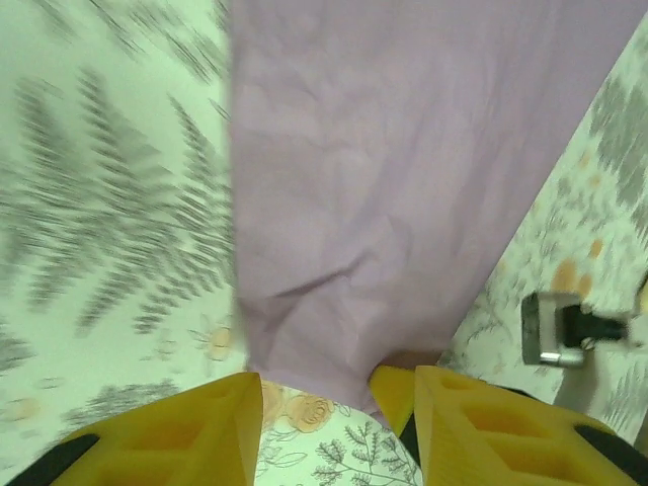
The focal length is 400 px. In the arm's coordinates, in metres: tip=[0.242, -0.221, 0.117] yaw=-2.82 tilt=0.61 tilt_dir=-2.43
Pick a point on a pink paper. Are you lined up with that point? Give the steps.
Pink paper: at (401, 129)
Going straight down, the gripper lands at: (207, 275)
Offset right in the picture ≈ 0.113 m
Offset up in the picture ≈ 0.066 m
Picture right, in the arm's axes = (cos(yaw), sin(yaw)) = (cos(-2.82), sin(-2.82)) = (-0.949, -0.316)
Picture up, in the arm's axes = (-sin(yaw), cos(yaw)) = (0.316, -0.949)
Move = offset right × picture right + offset up × picture up = 0.113 × (-0.949, -0.316) + 0.066 × (0.316, -0.949) = (-0.086, -0.098) m
Target = tip + move = (0.242, -0.221) + (-0.086, -0.098) = (0.156, -0.319) m
Length of the move = √((-0.086)² + (-0.098)²) = 0.130 m
Lined up (within 0.02 m)? 0.130 ≥ 0.02, so no
